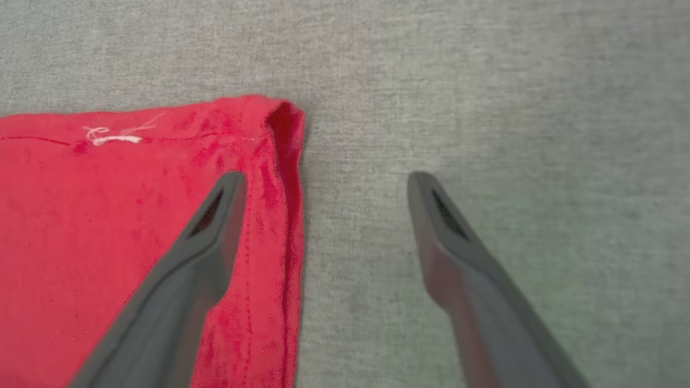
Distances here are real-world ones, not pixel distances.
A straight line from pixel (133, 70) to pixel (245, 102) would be 6.4 centimeters long.
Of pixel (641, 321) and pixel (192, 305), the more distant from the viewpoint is pixel (641, 321).
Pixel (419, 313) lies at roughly 12.8 centimeters from the camera.
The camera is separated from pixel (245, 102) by 13.8 centimeters.
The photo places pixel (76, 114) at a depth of 16.5 centimeters.
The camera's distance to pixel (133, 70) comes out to 16.4 centimeters.
